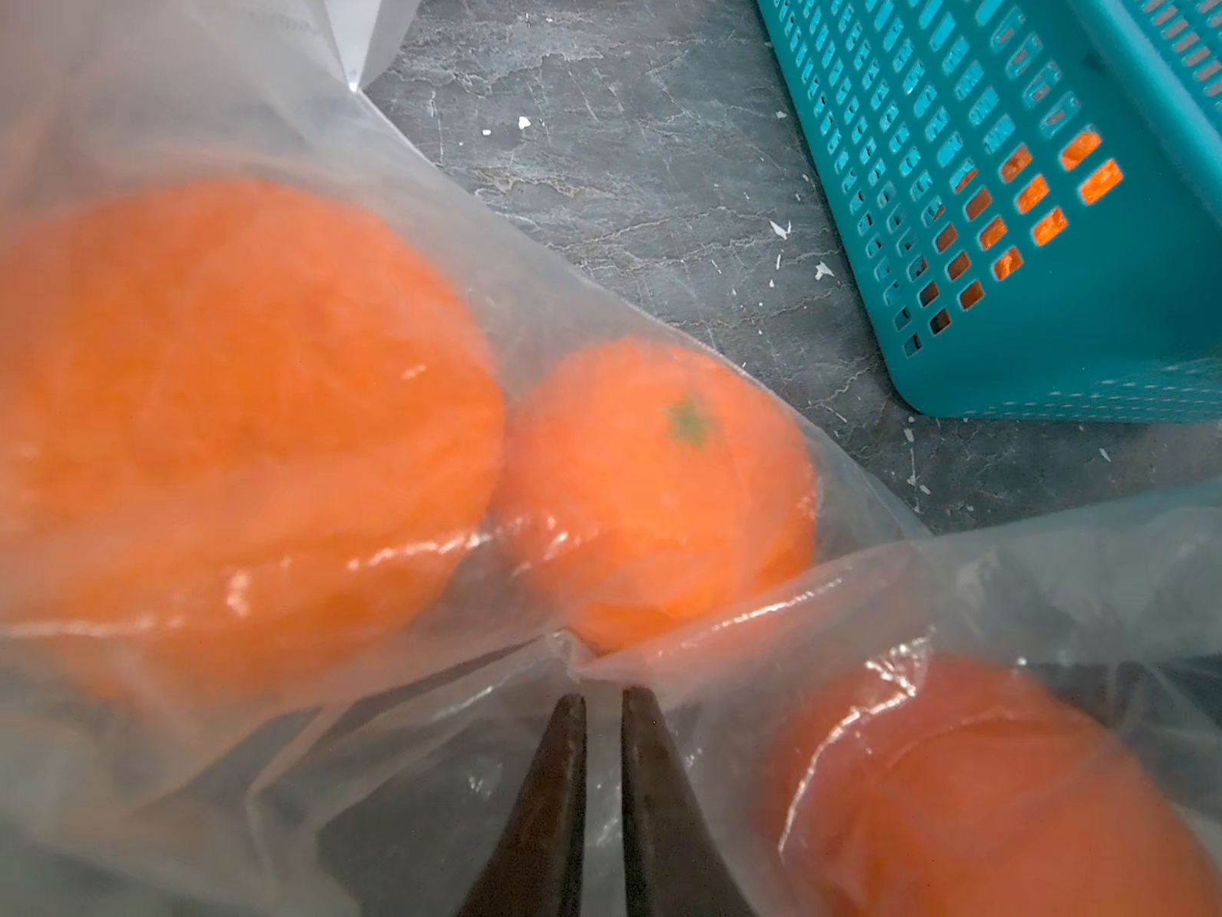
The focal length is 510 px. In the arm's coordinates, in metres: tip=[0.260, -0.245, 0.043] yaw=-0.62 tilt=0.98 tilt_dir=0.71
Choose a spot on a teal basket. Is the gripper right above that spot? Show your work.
Teal basket: at (1077, 163)
Spot straight below the gripper: (564, 726)
Gap right in the picture ≈ 0.103 m
Gap up in the picture ≈ 0.114 m
Picture right, in the arm's axes = (cos(yaw), sin(yaw)) = (cos(-0.62), sin(-0.62)) = (0.814, -0.581)
Picture up, in the arm's axes = (-sin(yaw), cos(yaw)) = (0.581, 0.814)
Move = gap right × picture right + gap up × picture up = 0.103 × (0.814, -0.581) + 0.114 × (0.581, 0.814) = (0.150, 0.033) m
Goal = tip + move = (0.260, -0.245) + (0.150, 0.033) = (0.410, -0.212) m
Distance to move = √(0.150² + 0.033²) = 0.154 m
Lined up (within 0.02 m)? 0.154 ≥ 0.02, so no
